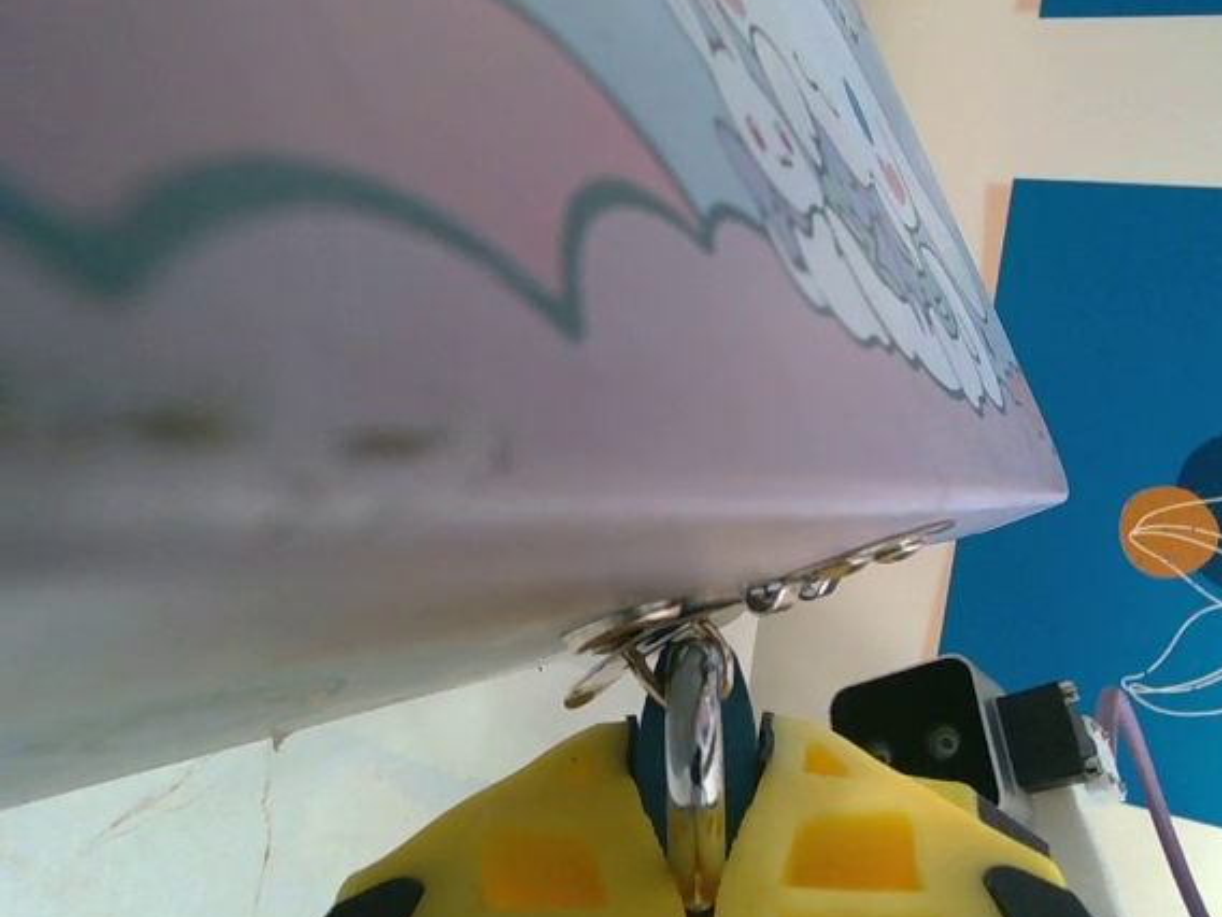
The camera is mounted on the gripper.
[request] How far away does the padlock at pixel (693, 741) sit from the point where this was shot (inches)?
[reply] The padlock at pixel (693, 741) appears at a camera distance of 2.9in.
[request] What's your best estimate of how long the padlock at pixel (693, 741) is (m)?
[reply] Taking its longest dimension, the padlock at pixel (693, 741) measures about 0.022m.
